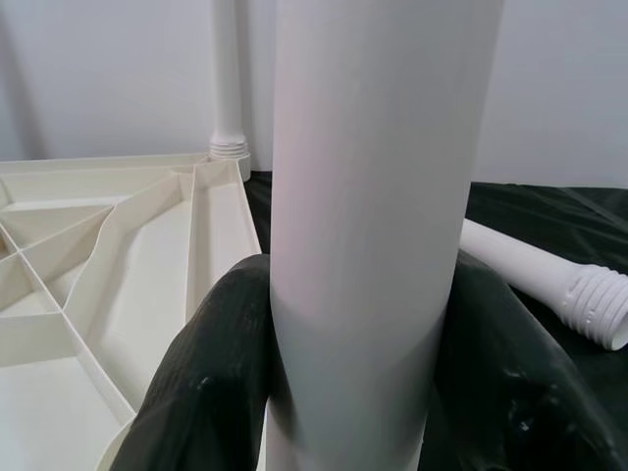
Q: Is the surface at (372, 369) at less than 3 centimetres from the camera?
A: No.
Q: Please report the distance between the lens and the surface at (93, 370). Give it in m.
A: 0.207 metres.
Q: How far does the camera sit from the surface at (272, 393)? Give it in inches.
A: 2.9 inches.
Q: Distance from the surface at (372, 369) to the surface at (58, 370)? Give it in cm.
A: 22.7 centimetres.
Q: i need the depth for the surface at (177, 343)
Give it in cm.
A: 6.1 centimetres.
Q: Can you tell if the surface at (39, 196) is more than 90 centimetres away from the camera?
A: No.
